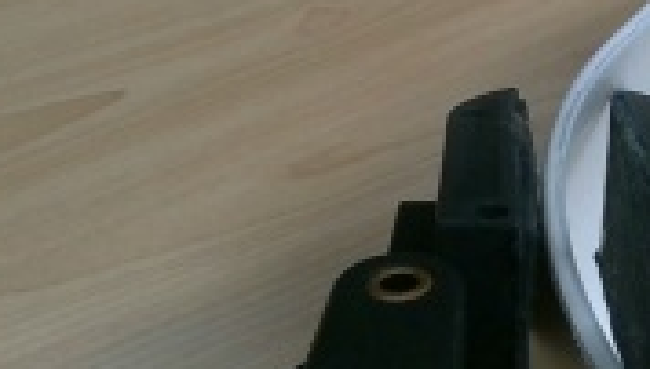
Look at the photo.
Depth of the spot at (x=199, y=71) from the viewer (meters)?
0.28 meters
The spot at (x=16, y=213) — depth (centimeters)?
25 centimeters
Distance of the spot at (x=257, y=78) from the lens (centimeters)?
28 centimeters
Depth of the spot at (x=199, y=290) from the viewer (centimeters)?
24 centimeters
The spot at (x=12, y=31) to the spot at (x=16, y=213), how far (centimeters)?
7 centimeters
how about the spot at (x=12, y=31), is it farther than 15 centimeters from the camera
yes
